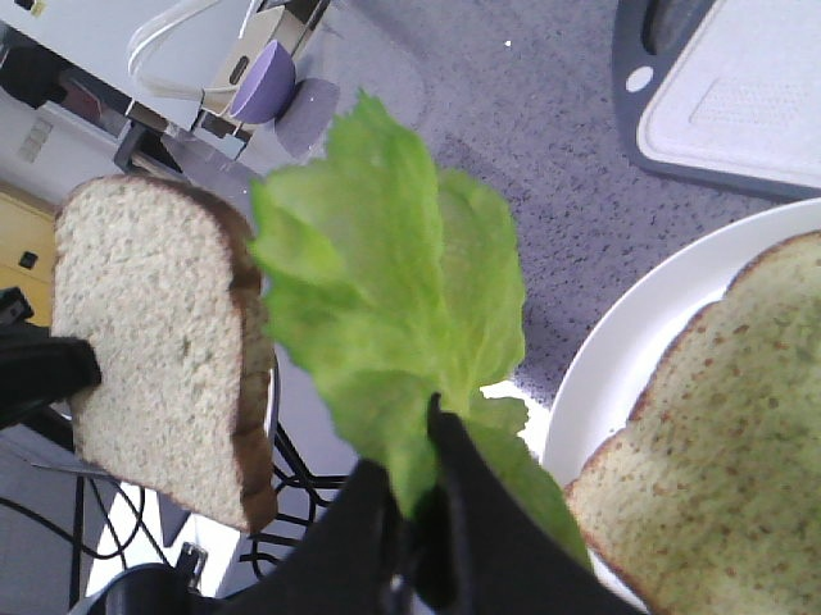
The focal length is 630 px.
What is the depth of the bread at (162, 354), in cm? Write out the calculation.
Physical size ≈ 13.2 cm
Edges: (159, 181), (166, 494)
Size in the image = sqrt((166 - 159)^2 + (494 - 181)^2) = 313 px
Depth = focal length * physical size / size in the image = 630 * 13.2 / 313 = 26.6 cm
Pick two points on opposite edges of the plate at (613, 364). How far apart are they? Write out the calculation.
Physical size ≈ 11.9 cm
Edges: (546, 440), (772, 209)
Size in the image = sqrt((772 - 546)^2 + (440 - 209)^2) = 323 px
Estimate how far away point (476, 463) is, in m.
0.093
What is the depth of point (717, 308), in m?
0.223
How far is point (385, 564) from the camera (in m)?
0.071
